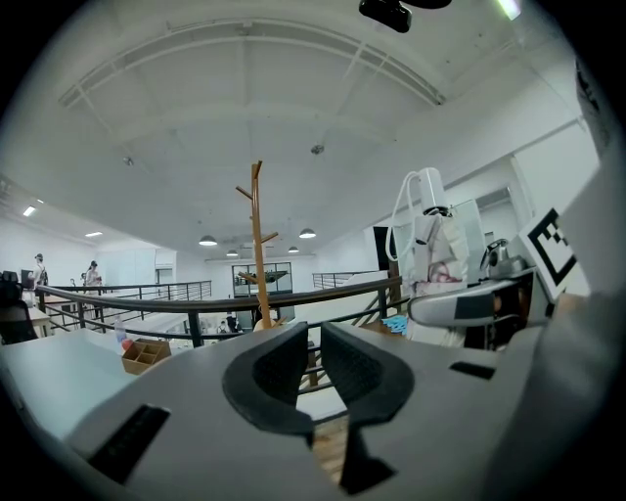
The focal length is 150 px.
[request] How much distance separates the camera from the spot at x=187, y=229?
[A] 3.3 feet
[B] 9.2 feet
[C] 15.4 feet
[D] 5.5 feet
[reply] [C]
[request] Need to know if the spot at x=316, y=185 is further from the camera than the spot at x=267, y=208.
[A] Yes
[B] No
[reply] [B]
[request] How far away from the viewer does the spot at x=279, y=147 sit?
[A] 8.8 feet
[B] 3.8 feet
[C] 5.8 feet
[D] 2.5 feet
[reply] [A]
[request] Report the depth value at the spot at x=266, y=198.
[A] 14.3 feet
[B] 24.2 feet
[reply] [A]
[request] Which one's further back, the spot at x=239, y=142 or the spot at x=206, y=257?
[A] the spot at x=239, y=142
[B] the spot at x=206, y=257
[reply] [B]
[request] The spot at x=266, y=198 to the spot at x=316, y=185, how far?
[A] 3.3 feet
[B] 5.2 feet
[C] 2.1 feet
[reply] [B]
